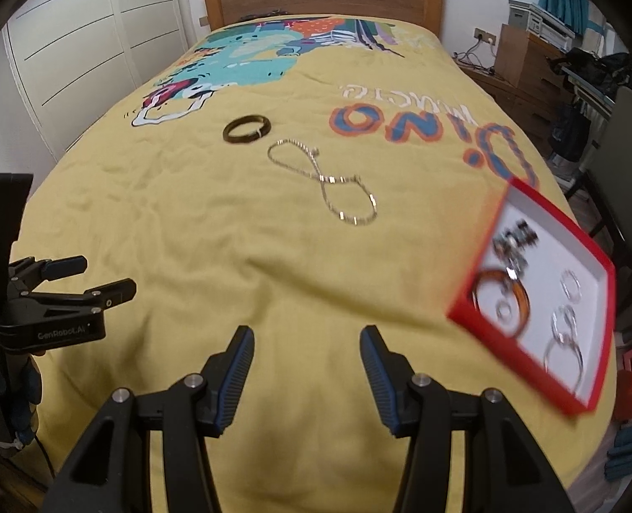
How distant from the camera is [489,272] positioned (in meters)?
0.21

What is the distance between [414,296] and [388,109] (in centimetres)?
34.2

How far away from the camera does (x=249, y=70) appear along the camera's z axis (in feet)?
1.88

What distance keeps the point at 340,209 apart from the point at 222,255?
0.405 ft

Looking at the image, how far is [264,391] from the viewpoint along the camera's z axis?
0.16 meters

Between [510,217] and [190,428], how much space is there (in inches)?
13.87

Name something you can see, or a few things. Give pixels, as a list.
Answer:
- red shallow box (592,250)
- wooden dresser (528,65)
- dark olive bangle (246,128)
- silver chain necklace (324,178)
- orange bangle (525,300)

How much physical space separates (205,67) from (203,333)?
0.93m

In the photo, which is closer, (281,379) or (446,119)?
(281,379)

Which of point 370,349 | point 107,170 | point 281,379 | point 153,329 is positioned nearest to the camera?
point 370,349

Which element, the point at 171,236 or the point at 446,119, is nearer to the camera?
the point at 171,236

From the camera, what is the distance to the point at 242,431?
14.5cm

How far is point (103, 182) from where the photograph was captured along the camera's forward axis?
0.33m

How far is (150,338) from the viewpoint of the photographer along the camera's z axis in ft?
0.60

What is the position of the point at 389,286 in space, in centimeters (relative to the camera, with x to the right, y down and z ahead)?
(6.1, 2.5, 20.8)

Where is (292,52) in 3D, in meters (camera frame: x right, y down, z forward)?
(-0.075, -0.717, 0.688)

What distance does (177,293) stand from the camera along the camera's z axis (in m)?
0.21

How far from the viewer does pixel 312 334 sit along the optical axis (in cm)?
19.0
